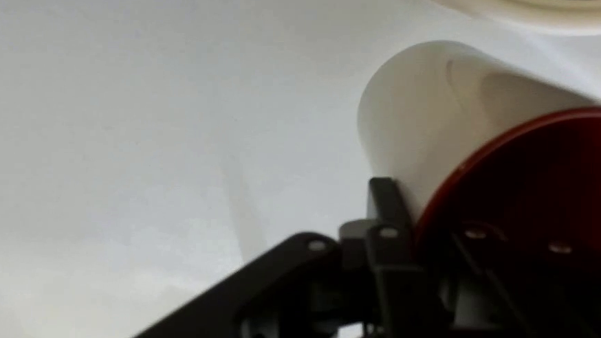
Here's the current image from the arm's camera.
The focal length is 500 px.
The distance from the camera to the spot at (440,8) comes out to 249 millimeters.
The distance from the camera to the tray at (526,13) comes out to 225 millimeters.
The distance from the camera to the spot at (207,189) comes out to 283 millimeters.
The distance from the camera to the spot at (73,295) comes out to 309 millimeters.
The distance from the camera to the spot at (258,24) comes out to 228 millimeters.
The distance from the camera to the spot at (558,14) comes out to 231 millimeters.
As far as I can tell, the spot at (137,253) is 301 millimeters from the camera.
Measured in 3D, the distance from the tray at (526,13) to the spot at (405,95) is 90 millimeters.
